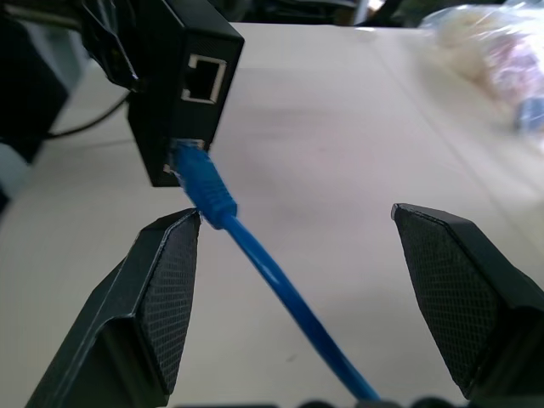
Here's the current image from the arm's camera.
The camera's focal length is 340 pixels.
> Is the spot at [215, 93] nearer than 150 mm to the camera or not? (Y/N)
Y.
> Not the pixel distance, the real one: how far is the spot at [419, 105] from the spot at [400, 79] in mm? Leave out the unit.
69
> Which of the spot at [400, 79] and the spot at [191, 284] is at the front, depth-wise?
spot at [191, 284]
> The spot at [115, 59] and the spot at [227, 70]: distance in mm? Leave out the unit.
45
> What's the depth to the spot at [227, 70] in mm? Leave out the unit.
110
> camera to the spot at [419, 105] distance pls
I need it in mm. Leave out the unit.
429
